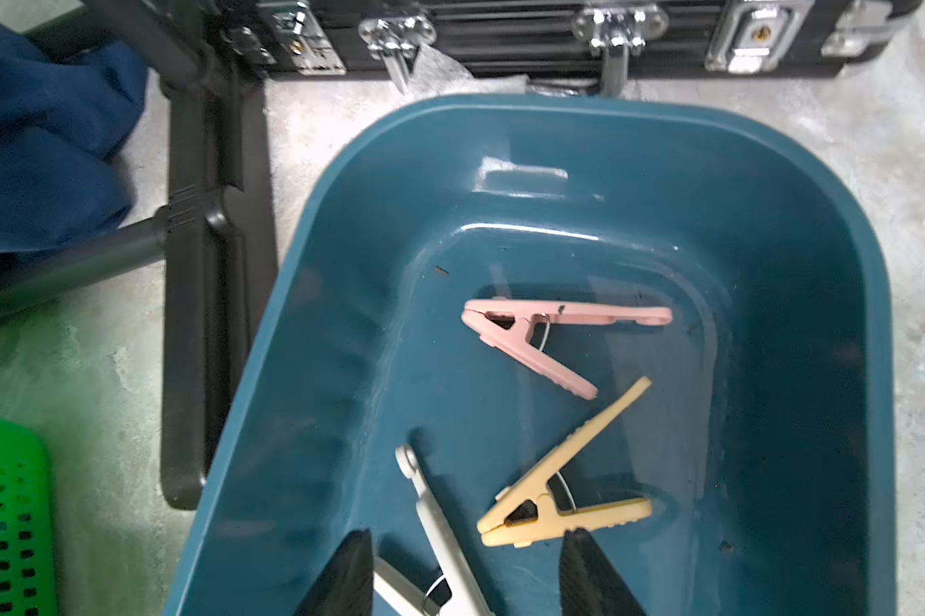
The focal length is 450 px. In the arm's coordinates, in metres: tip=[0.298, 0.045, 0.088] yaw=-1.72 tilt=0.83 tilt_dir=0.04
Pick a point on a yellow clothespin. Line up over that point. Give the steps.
Yellow clothespin: pixel (538, 481)
Going straight down, the gripper lands at: (501, 519)
Error right in the picture: about 0.013 m
Error up in the picture: about 0.012 m
Picture right, in the arm's axes = (cos(yaw), sin(yaw)) = (cos(-1.72), sin(-1.72)) = (-0.149, -0.989)
Picture up, in the arm's axes = (-sin(yaw), cos(yaw)) = (0.989, -0.149)
Move = error right * picture right + error up * picture up = 0.013 * (-0.149, -0.989) + 0.012 * (0.989, -0.149) = (0.010, -0.015) m
Target = tip + move = (0.298, 0.045) + (0.010, -0.015) = (0.308, 0.030) m
Length of the move = sqrt(0.010^2 + (-0.015)^2) = 0.018 m
Lined up before moving (within 0.02 m)? 0.018 < 0.02, so yes
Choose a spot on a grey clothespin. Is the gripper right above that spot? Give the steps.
Grey clothespin: pixel (450, 574)
Going straight down, the gripper lands at: (501, 519)
Error right in the picture: about -0.018 m
Error up in the picture: about -0.017 m
Picture right, in the arm's axes = (cos(yaw), sin(yaw)) = (cos(-1.72), sin(-1.72)) = (-0.149, -0.989)
Picture up, in the arm's axes = (-sin(yaw), cos(yaw)) = (0.989, -0.149)
Move = error right * picture right + error up * picture up = -0.018 * (-0.149, -0.989) + (-0.017) * (0.989, -0.149) = (-0.014, 0.020) m
Target = tip + move = (0.298, 0.045) + (-0.014, 0.020) = (0.284, 0.065) m
Length of the move = sqrt((-0.014)^2 + 0.020^2) = 0.024 m
Lined up (within 0.02 m)? 0.024 >= 0.02, so no
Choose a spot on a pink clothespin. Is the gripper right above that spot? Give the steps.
Pink clothespin: pixel (590, 314)
Going straight down, the gripper lands at: (501, 519)
Error right in the picture: about 0.037 m
Error up in the picture: about 0.069 m
Picture right, in the arm's axes = (cos(yaw), sin(yaw)) = (cos(-1.72), sin(-1.72)) = (-0.149, -0.989)
Picture up, in the arm's axes = (-sin(yaw), cos(yaw)) = (0.989, -0.149)
Move = error right * picture right + error up * picture up = 0.037 * (-0.149, -0.989) + 0.069 * (0.989, -0.149) = (0.063, -0.047) m
Target = tip + move = (0.298, 0.045) + (0.063, -0.047) = (0.361, -0.002) m
Length of the move = sqrt(0.063^2 + (-0.047)^2) = 0.079 m
Lined up (within 0.02 m)? 0.079 >= 0.02, so no
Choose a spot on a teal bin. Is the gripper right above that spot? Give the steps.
Teal bin: pixel (814, 245)
Going straight down, the gripper lands at: (501, 519)
Error right in the picture: about 0.098 m
Error up in the picture: about 0.073 m
Picture right, in the arm's axes = (cos(yaw), sin(yaw)) = (cos(-1.72), sin(-1.72)) = (-0.149, -0.989)
Picture up, in the arm's axes = (-sin(yaw), cos(yaw)) = (0.989, -0.149)
Move = error right * picture right + error up * picture up = 0.098 * (-0.149, -0.989) + 0.073 * (0.989, -0.149) = (0.058, -0.108) m
Target = tip + move = (0.298, 0.045) + (0.058, -0.108) = (0.356, -0.063) m
Length of the move = sqrt(0.058^2 + (-0.108)^2) = 0.123 m
Lined up (within 0.02 m)? 0.123 >= 0.02, so no
